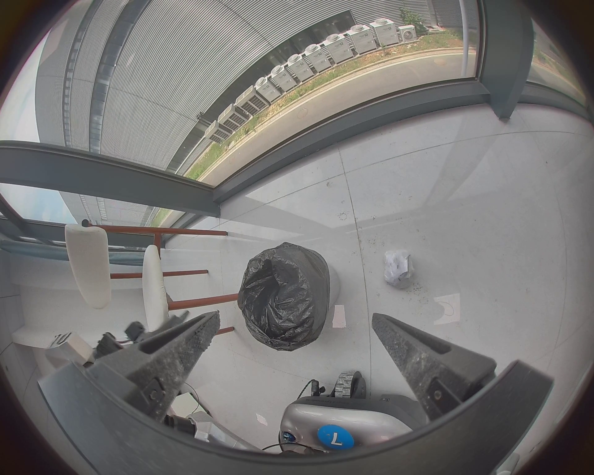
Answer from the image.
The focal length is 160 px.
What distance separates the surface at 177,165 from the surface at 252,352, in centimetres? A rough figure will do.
107 cm.
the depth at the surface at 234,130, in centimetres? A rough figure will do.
58 cm.
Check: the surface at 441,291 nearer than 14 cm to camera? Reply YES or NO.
NO.
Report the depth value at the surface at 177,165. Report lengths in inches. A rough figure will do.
27 in.
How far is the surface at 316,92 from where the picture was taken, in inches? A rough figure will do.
16 in.
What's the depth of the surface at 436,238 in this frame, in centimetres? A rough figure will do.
37 cm.
